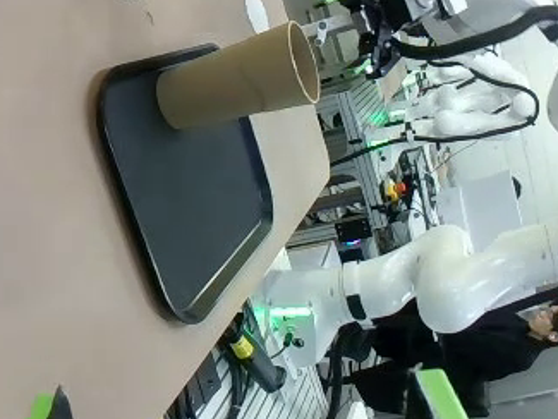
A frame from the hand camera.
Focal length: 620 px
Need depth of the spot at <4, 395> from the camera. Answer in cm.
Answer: 36.7 centimeters
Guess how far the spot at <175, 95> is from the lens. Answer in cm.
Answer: 63.5 centimeters
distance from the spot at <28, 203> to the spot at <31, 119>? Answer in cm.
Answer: 6.9 centimeters
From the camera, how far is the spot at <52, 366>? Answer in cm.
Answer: 42.1 centimeters
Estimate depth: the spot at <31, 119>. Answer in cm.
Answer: 45.3 centimeters
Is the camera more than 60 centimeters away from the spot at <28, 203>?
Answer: no
